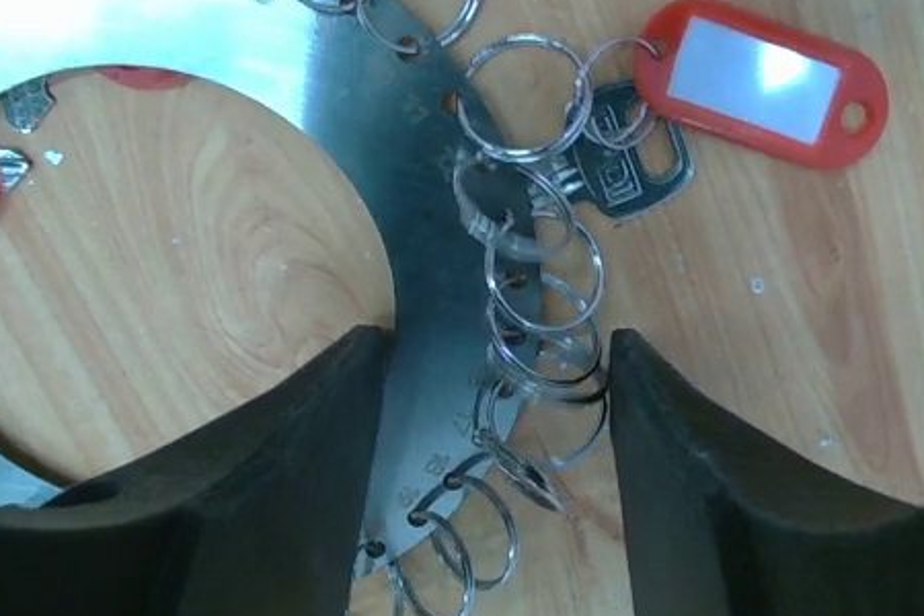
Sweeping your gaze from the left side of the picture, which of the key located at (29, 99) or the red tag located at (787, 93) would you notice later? the red tag
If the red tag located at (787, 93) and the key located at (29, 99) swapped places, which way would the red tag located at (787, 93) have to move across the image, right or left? left
